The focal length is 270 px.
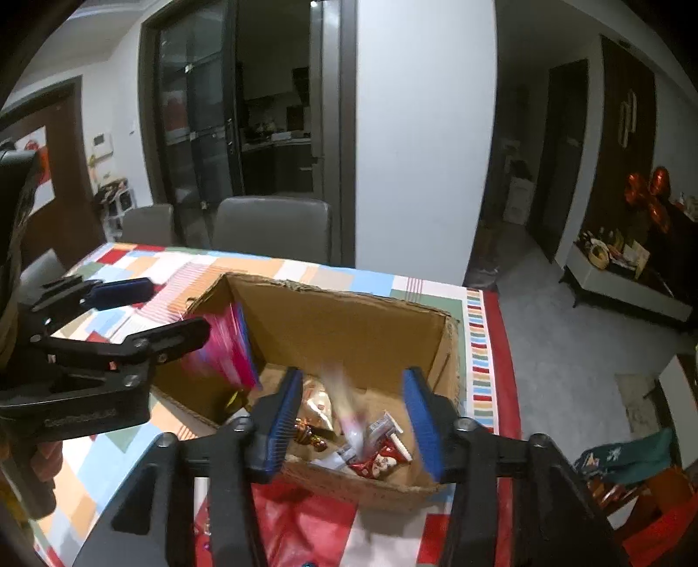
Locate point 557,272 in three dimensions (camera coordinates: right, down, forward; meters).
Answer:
(1.937, -0.265, 2.001)

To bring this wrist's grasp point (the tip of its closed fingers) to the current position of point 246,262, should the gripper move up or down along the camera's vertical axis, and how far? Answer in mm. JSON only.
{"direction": "up", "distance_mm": 122}

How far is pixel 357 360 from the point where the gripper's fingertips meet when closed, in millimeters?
160

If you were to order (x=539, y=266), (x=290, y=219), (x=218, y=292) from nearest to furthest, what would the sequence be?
1. (x=218, y=292)
2. (x=290, y=219)
3. (x=539, y=266)

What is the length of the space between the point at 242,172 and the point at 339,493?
167.4 centimetres

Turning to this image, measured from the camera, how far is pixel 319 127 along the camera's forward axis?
127.2 cm

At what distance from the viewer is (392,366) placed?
0.908 feet

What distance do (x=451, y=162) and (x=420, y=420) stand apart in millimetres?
1192

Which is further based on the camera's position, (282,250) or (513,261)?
(513,261)

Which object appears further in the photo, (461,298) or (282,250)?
(282,250)

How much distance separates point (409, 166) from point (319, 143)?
1.941 feet

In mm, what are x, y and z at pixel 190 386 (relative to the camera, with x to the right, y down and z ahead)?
(-163, 87, 225)

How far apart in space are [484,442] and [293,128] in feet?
13.347

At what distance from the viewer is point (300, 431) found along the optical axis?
263 millimetres

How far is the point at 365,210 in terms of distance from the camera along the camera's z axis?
1267 mm

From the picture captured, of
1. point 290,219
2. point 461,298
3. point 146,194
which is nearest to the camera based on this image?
point 461,298

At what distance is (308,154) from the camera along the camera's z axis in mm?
2982

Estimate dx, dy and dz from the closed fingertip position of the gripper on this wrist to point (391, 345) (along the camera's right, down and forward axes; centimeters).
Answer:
(3.6, 0.7, 12.7)

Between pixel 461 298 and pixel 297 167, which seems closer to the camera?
pixel 461 298

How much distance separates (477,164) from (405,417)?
111.4 centimetres

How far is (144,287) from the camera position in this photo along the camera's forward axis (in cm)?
15.5

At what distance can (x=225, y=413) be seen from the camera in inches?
10.99

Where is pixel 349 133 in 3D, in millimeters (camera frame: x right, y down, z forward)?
(-16, -750, 1042)

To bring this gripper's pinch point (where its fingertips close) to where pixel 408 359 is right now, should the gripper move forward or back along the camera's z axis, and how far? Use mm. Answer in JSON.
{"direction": "forward", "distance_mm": 133}

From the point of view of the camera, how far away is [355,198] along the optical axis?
1241mm

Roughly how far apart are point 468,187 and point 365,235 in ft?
1.874

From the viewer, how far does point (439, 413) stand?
86 mm
